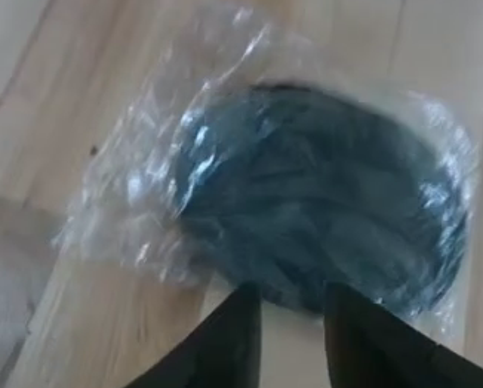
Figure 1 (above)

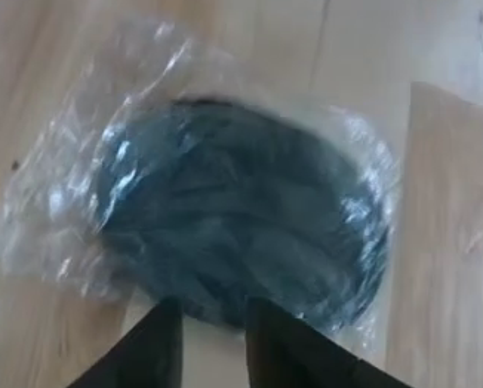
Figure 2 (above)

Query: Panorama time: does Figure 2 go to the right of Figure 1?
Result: yes
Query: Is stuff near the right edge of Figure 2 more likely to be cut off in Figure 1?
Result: yes
